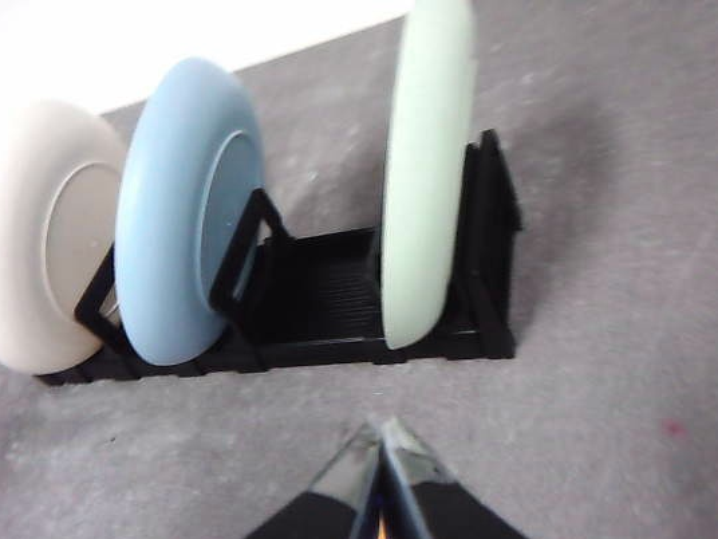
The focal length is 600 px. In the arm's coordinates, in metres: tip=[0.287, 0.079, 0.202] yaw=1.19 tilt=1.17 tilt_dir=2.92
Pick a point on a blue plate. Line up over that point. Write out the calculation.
Blue plate: pixel (192, 173)
Where the gripper would land: below the image
Gap right in the image: about -0.118 m
Gap up in the image: about 0.206 m
Image right, in the arm's axes = (cos(yaw), sin(yaw)) = (cos(1.19), sin(1.19)) = (0.372, 0.928)
Image up, in the arm's axes = (-sin(yaw), cos(yaw)) = (-0.928, 0.372)
Move = gap right * image right + gap up * image up = -0.118 * (0.372, 0.928) + 0.206 * (-0.928, 0.372) = (-0.235, -0.033) m
New position = tip + move = (0.287, 0.079) + (-0.235, -0.033) = (0.052, 0.046) m
Distance to move = sqrt((-0.235)^2 + (-0.033)^2) = 0.237 m
Lined up before moving (within 0.02 m)? 0.237 >= 0.02, so no
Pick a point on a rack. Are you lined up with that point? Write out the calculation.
Rack: pixel (308, 309)
Where the gripper would land: below the image
Gap right in the image: about -0.121 m
Gap up in the image: about 0.242 m
Image right, in the arm's axes = (cos(yaw), sin(yaw)) = (cos(1.19), sin(1.19)) = (0.372, 0.928)
Image up, in the arm's axes = (-sin(yaw), cos(yaw)) = (-0.928, 0.372)
Move = gap right * image right + gap up * image up = -0.121 * (0.372, 0.928) + 0.242 * (-0.928, 0.372) = (-0.270, -0.022) m
New position = tip + move = (0.287, 0.079) + (-0.270, -0.022) = (0.017, 0.057) m
Distance to move = sqrt((-0.270)^2 + (-0.022)^2) = 0.271 m
Lined up (within 0.02 m)? 0.271 >= 0.02, so no
